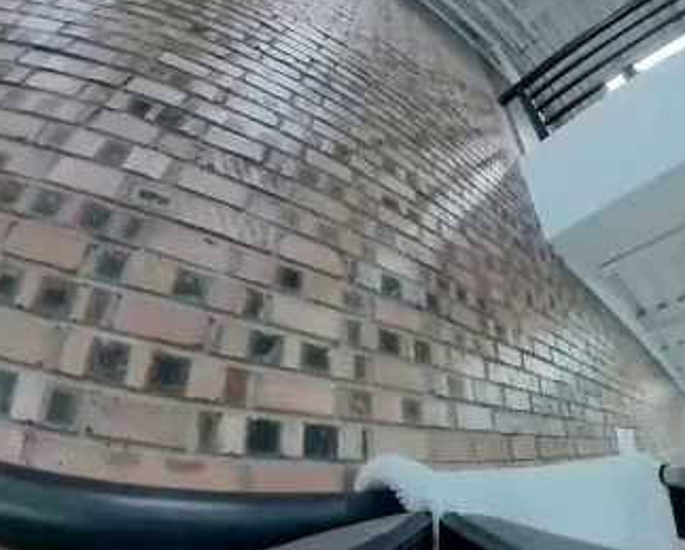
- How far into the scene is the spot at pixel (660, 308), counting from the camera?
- 221.5 cm.
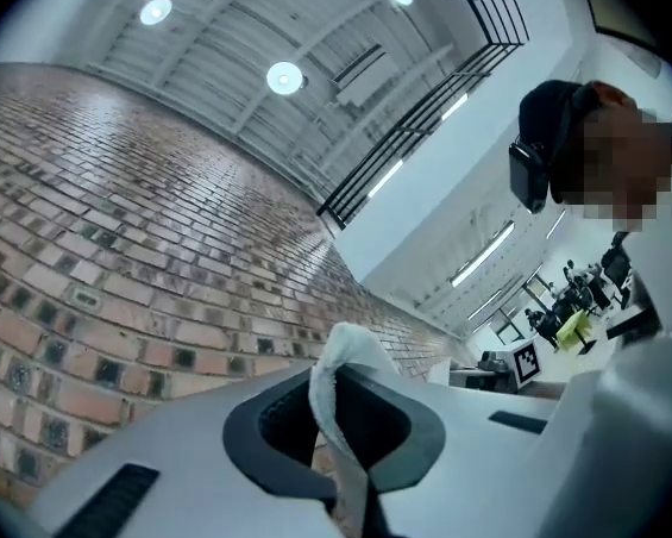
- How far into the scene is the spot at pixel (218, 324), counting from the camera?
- 37.3 cm.
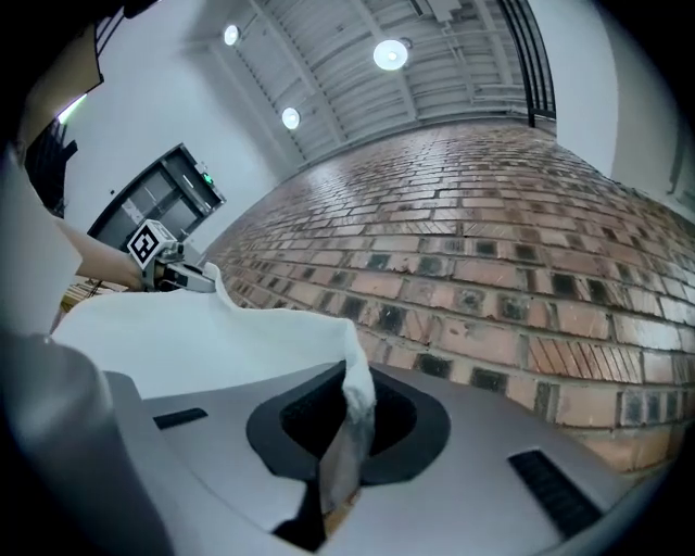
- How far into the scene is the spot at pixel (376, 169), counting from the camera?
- 90.5 cm.
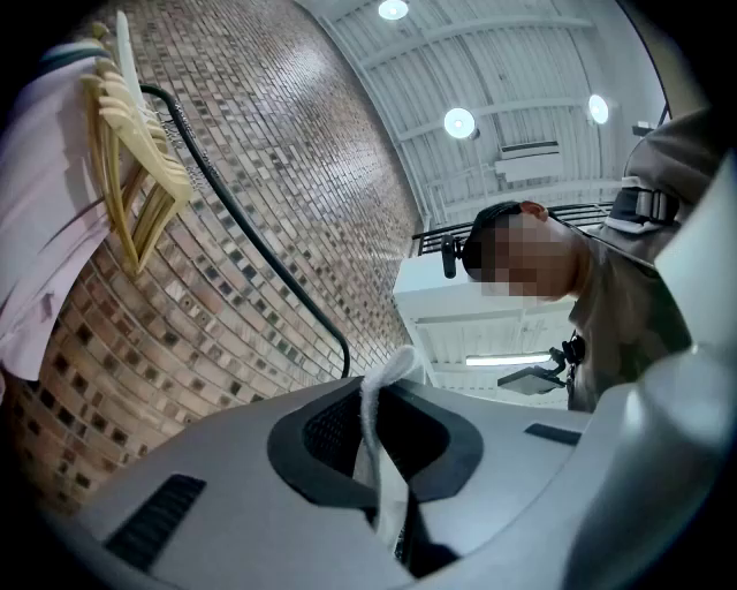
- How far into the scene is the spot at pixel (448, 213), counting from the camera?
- 411.2 cm.
